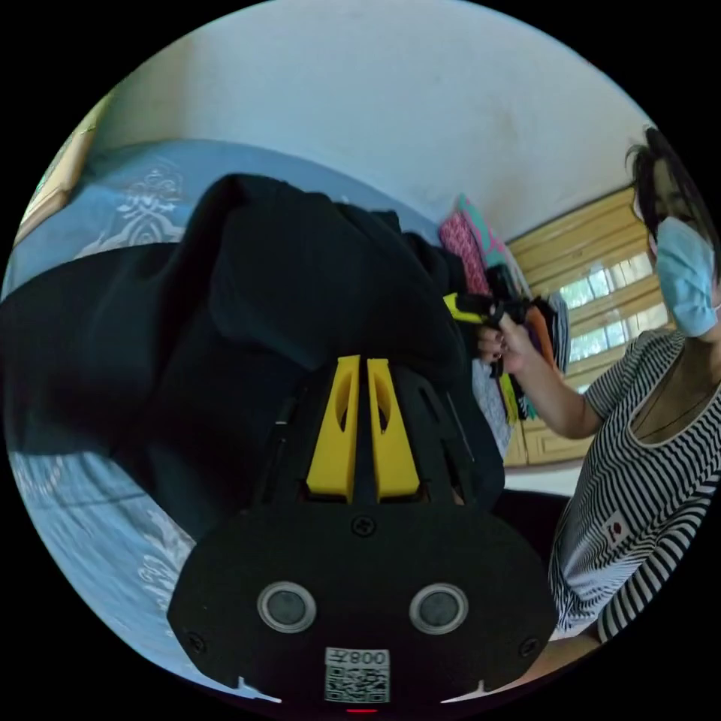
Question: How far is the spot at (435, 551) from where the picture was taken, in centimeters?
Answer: about 4.0 centimeters

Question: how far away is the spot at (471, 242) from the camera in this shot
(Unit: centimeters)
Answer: about 66.2 centimeters

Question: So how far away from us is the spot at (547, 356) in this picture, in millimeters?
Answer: about 622 millimeters

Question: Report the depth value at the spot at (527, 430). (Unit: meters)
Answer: about 1.542 meters

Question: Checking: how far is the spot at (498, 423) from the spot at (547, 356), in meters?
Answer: about 0.326 meters

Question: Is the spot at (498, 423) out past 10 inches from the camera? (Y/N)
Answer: Y

